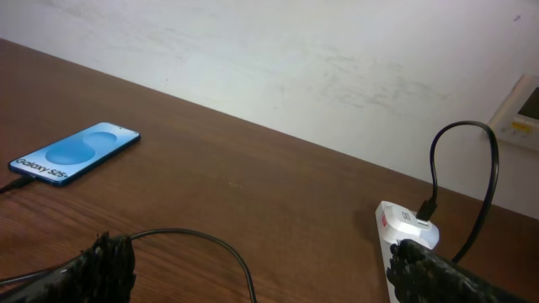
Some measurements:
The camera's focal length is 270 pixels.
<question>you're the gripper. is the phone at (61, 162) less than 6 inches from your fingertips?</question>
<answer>Nope</answer>
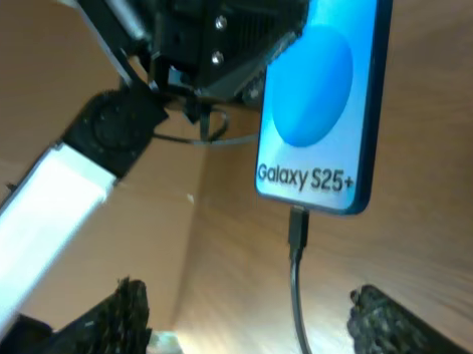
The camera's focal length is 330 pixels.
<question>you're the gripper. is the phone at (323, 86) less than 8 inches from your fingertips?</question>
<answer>Yep</answer>
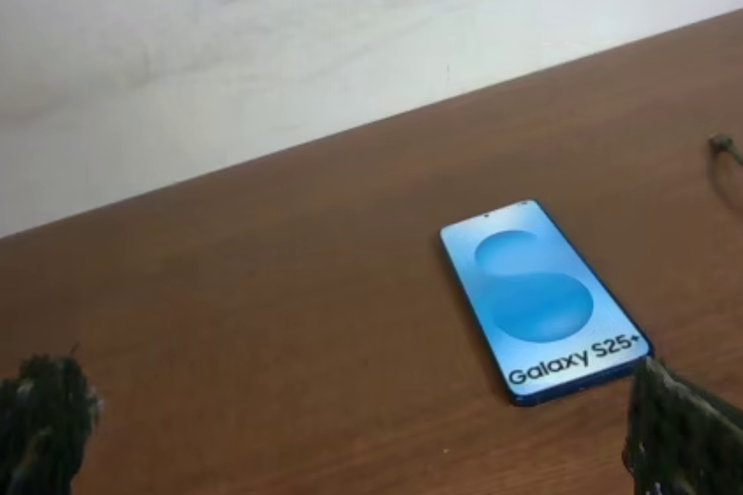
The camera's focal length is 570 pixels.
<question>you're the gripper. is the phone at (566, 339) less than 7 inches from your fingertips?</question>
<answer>Nope</answer>
